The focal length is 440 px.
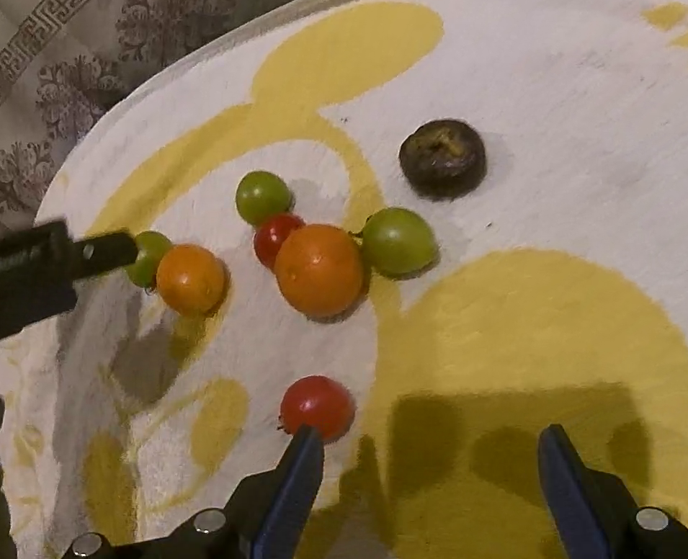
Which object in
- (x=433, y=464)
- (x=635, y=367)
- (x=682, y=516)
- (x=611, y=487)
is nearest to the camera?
(x=611, y=487)

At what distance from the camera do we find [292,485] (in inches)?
3.69

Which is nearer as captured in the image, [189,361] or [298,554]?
[298,554]

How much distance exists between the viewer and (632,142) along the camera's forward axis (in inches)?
6.42

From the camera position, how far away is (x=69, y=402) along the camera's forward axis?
265mm

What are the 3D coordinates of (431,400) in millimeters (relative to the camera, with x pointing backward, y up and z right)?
(-162, -46, 33)

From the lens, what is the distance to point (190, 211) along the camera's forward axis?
0.280m

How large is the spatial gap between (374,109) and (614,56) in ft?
0.454

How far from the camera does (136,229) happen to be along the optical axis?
0.983 ft

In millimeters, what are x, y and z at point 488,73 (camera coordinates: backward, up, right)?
(-220, 117, 75)

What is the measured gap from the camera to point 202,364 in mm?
223

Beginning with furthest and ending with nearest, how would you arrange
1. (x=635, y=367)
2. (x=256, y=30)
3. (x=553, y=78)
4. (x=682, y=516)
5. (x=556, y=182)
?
1. (x=256, y=30)
2. (x=553, y=78)
3. (x=556, y=182)
4. (x=635, y=367)
5. (x=682, y=516)

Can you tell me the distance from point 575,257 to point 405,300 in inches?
2.85

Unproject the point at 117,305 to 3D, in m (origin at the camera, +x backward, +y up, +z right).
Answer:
(-0.276, -0.014, -0.156)

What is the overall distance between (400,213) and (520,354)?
7.4 centimetres

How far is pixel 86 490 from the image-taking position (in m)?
0.226

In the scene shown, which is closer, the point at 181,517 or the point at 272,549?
the point at 272,549

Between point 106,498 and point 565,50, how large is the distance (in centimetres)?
37.0

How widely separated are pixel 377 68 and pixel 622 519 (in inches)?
10.71

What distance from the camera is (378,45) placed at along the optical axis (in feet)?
0.911

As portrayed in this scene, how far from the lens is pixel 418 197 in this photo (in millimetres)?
204

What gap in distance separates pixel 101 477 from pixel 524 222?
273mm

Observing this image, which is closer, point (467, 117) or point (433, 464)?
point (433, 464)
